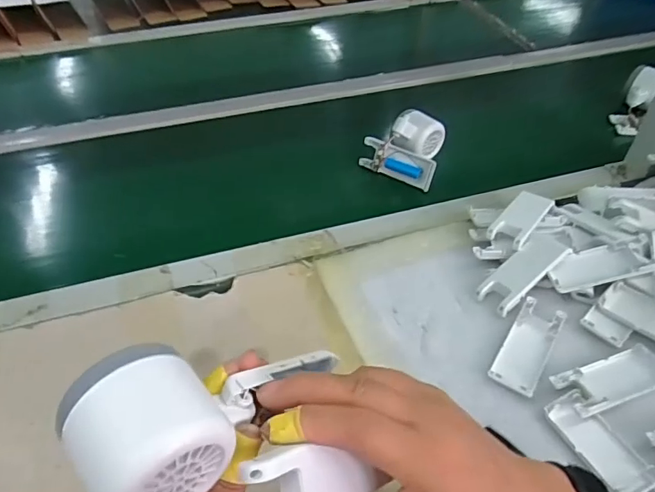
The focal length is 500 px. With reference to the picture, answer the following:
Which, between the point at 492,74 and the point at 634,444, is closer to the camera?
the point at 634,444

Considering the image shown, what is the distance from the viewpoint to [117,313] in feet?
1.627

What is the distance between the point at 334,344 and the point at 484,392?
141 millimetres

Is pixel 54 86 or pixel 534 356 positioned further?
pixel 54 86

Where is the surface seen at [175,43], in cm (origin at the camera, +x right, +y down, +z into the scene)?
(-31.2, -41.4, 102.3)

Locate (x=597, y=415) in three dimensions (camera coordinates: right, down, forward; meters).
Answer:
(0.224, 0.141, 0.418)

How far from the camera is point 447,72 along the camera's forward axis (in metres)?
0.871

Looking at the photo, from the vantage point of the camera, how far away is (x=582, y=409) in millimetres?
408

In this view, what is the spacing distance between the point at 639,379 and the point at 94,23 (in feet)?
3.552

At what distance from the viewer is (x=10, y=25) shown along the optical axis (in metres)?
0.932

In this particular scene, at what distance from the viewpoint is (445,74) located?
869 mm

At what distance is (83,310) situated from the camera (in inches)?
20.03

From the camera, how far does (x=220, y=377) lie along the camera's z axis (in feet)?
0.815

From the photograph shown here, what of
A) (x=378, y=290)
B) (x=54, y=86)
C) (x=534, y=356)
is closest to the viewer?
(x=534, y=356)

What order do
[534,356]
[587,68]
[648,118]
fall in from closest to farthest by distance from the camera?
[534,356], [648,118], [587,68]

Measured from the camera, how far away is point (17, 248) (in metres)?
1.099

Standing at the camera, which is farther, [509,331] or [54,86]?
[54,86]

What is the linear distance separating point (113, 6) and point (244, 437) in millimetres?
1025

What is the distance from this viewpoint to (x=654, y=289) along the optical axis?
0.476m

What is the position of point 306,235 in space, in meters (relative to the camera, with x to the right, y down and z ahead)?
(-0.025, -0.012, 0.585)

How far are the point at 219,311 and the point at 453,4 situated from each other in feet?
2.782

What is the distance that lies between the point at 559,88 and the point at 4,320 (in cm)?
83.7

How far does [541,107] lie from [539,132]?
42mm
